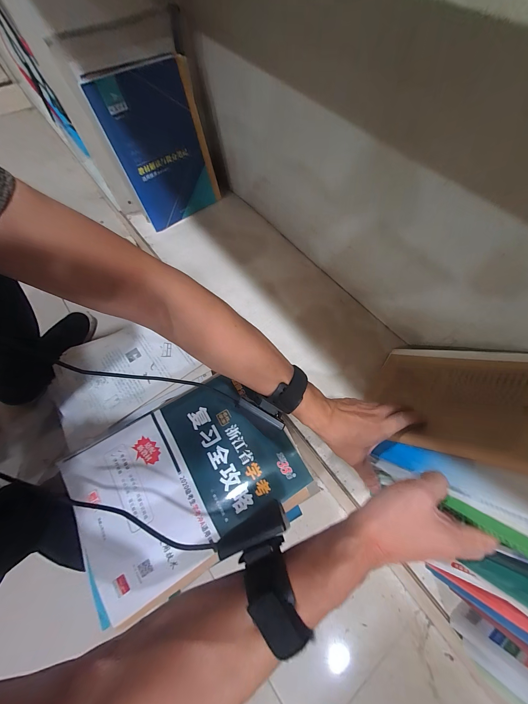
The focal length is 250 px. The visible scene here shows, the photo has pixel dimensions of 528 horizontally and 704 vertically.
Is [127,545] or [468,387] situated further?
[468,387]

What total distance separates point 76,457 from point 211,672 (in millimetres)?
308

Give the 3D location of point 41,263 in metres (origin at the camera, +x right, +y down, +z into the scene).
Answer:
(-0.172, -0.069, 0.202)

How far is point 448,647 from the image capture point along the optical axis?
16.87 inches

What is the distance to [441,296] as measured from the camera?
41.8 centimetres

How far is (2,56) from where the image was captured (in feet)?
3.616

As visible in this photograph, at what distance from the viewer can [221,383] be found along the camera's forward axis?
1.359 ft

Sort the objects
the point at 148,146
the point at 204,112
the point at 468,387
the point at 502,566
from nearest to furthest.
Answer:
the point at 502,566
the point at 468,387
the point at 148,146
the point at 204,112

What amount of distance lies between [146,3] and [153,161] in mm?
238

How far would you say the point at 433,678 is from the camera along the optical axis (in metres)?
0.416

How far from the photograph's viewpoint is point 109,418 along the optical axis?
0.546 meters

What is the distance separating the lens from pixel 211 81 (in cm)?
57.4

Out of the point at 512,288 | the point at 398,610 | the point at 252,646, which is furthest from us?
the point at 398,610

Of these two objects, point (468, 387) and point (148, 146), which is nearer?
point (468, 387)

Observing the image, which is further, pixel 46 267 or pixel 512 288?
pixel 512 288

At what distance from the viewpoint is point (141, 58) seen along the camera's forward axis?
0.514 meters

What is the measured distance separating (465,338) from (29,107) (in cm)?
197.9

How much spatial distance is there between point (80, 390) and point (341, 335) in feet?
1.921

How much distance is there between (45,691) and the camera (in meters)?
0.176

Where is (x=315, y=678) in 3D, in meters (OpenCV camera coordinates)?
(0.086, 0.542, 0.423)

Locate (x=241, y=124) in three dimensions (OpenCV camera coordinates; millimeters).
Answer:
(-51, -529, 589)

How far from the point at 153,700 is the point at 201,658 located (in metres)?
0.033

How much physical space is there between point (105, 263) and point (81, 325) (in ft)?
1.960
